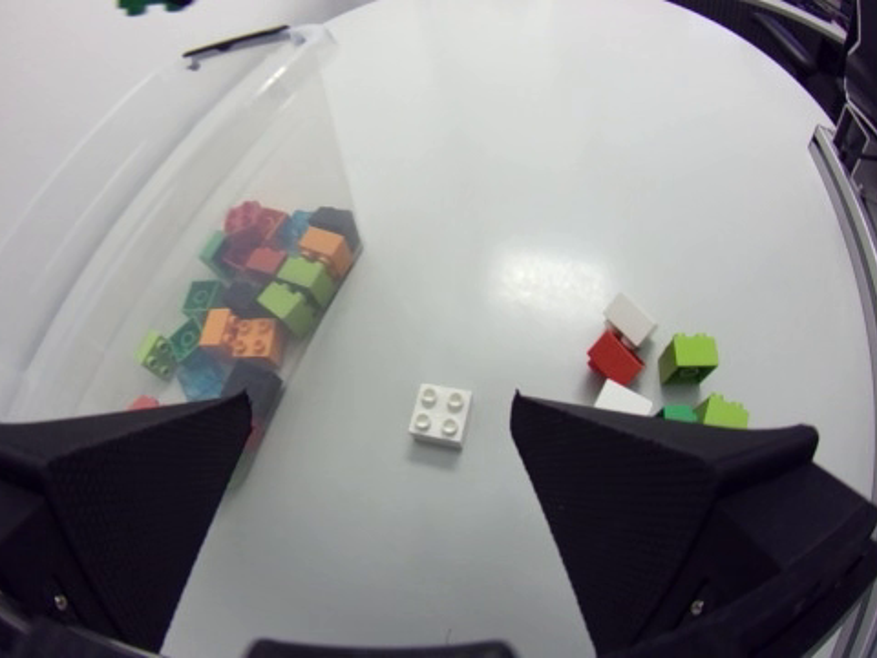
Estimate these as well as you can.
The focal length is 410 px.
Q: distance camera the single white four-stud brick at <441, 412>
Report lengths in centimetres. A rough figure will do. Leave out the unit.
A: 23
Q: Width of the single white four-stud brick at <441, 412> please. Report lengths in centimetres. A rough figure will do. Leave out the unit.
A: 3
